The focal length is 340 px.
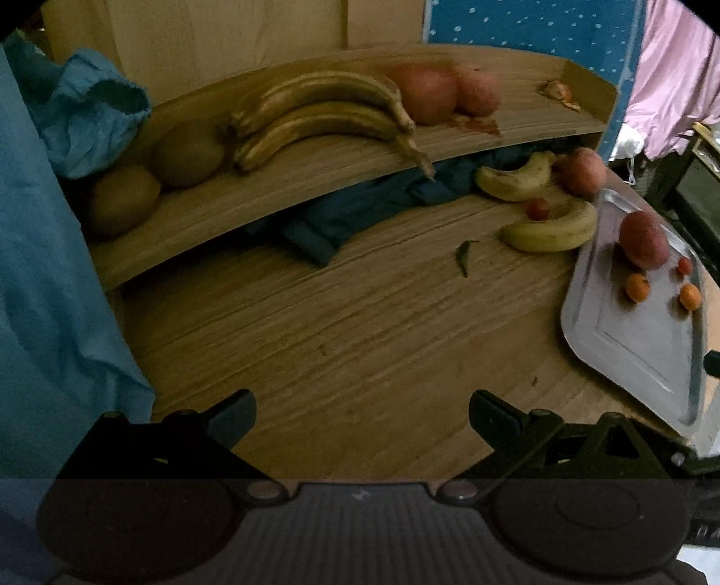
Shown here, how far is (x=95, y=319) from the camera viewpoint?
0.549 ft

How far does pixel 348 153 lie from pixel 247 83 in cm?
10.9

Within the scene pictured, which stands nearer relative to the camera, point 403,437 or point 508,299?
point 403,437

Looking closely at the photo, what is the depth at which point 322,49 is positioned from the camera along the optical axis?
24.4 centimetres

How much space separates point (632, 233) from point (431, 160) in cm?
23.9

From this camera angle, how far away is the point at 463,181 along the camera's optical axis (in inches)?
12.30

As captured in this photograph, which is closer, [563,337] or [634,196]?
[563,337]

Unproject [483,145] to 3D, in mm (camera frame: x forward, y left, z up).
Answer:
(285, -120, 163)

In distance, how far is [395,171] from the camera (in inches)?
10.28

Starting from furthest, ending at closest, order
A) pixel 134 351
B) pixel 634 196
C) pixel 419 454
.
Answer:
pixel 634 196, pixel 134 351, pixel 419 454

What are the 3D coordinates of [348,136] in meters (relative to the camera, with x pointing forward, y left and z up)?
(0.266, 0.011, 0.153)

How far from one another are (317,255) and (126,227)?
0.517 ft

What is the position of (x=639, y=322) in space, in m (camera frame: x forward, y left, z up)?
(0.251, -0.282, -0.012)

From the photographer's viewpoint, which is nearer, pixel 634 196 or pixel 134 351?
pixel 134 351

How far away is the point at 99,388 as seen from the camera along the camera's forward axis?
177 mm

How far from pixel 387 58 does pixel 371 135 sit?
0.099 meters

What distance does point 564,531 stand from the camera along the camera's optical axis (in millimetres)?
40

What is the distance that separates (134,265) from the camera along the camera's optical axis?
0.199m

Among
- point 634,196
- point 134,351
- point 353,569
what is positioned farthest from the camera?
point 634,196

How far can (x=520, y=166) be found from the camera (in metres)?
0.339

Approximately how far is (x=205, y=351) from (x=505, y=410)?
21.3cm

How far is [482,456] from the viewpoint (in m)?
0.199

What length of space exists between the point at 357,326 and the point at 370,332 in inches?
0.44
